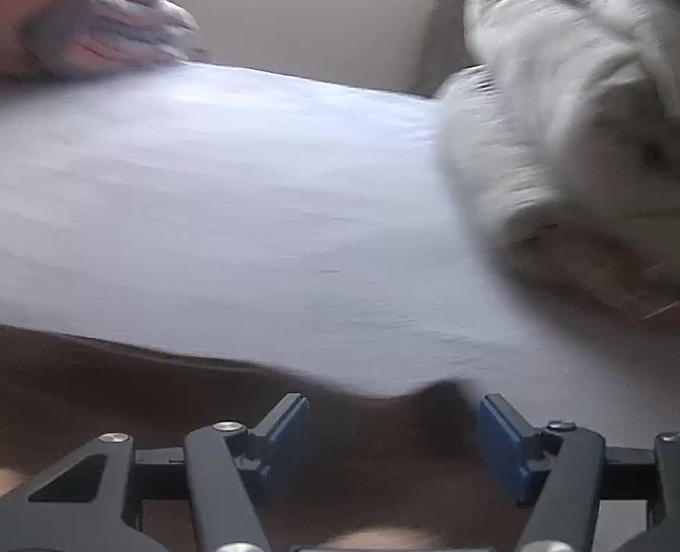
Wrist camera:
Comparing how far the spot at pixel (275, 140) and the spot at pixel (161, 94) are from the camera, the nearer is the spot at pixel (275, 140).
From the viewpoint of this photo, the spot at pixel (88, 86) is 86.5 cm away.
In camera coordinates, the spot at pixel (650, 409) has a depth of 31.4 cm.
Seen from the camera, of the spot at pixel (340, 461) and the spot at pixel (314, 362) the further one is the spot at pixel (314, 362).
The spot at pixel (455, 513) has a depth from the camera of 18.4 cm.
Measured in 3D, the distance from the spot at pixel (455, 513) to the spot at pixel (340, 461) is 5.6 cm.
